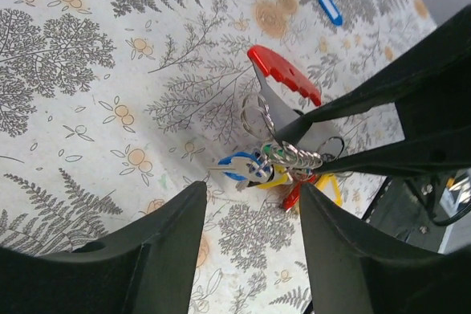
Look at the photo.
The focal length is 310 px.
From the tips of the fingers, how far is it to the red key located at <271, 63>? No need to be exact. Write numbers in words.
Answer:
nine centimetres
